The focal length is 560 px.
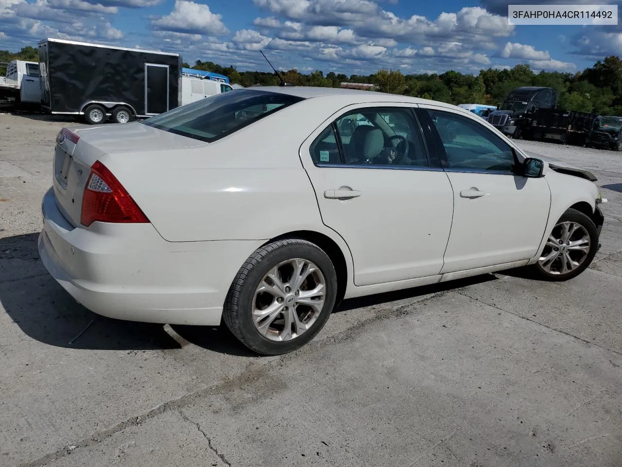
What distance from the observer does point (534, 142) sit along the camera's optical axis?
94.1 feet

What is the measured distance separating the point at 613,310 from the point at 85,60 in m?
18.9

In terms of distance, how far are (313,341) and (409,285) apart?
857mm

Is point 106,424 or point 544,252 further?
point 544,252

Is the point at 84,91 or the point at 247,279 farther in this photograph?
the point at 84,91

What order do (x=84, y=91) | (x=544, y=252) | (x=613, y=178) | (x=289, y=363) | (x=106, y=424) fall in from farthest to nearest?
1. (x=84, y=91)
2. (x=613, y=178)
3. (x=544, y=252)
4. (x=289, y=363)
5. (x=106, y=424)

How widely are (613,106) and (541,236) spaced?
55.5 m

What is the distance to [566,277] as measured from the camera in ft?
17.8

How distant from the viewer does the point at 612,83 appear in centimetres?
5938

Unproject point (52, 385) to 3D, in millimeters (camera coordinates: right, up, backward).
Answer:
(-1404, -823, -3066)

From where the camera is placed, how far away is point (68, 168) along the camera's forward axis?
3365mm

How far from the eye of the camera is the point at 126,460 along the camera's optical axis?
2518 mm

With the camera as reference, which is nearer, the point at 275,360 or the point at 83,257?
the point at 83,257

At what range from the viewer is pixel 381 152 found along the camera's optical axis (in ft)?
12.7

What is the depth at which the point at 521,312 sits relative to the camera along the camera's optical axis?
463cm

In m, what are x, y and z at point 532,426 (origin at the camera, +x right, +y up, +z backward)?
(1.19, -1.04, -3.04)

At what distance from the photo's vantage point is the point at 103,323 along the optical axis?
382cm

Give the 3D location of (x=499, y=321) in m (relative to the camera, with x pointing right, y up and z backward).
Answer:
(1.47, -0.69, -4.40)

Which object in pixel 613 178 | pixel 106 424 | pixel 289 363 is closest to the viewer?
pixel 106 424

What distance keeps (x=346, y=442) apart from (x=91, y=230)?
1.73 meters

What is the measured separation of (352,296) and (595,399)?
1601 mm

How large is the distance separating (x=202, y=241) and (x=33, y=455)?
1270mm

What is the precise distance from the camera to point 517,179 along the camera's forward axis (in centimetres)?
456
